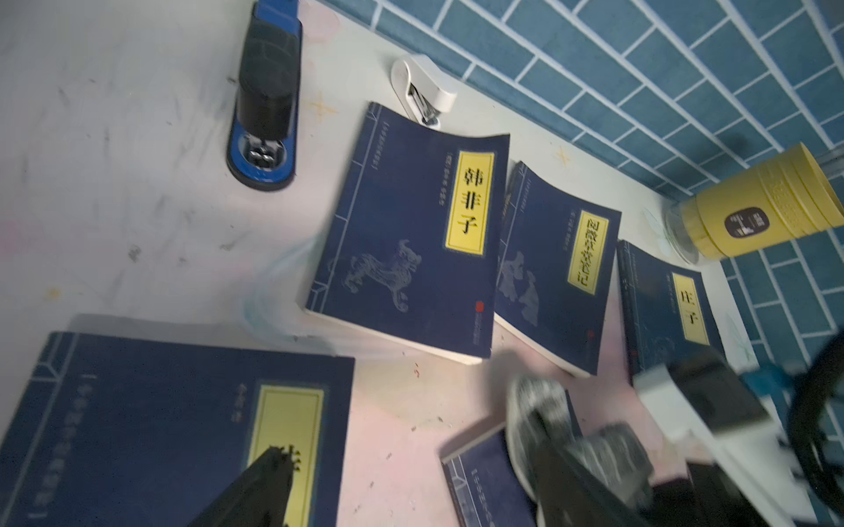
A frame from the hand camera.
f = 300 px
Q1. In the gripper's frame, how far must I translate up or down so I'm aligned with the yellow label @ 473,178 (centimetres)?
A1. 4.8 centimetres up

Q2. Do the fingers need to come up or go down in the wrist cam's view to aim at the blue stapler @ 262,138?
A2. up

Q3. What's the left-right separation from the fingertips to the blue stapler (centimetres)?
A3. 8.4 centimetres left

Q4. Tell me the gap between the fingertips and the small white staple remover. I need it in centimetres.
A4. 26.1 centimetres

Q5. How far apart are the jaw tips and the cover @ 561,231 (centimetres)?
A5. 28.6 centimetres

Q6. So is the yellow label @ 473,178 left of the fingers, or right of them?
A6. right

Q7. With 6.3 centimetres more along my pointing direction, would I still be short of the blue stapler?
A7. yes

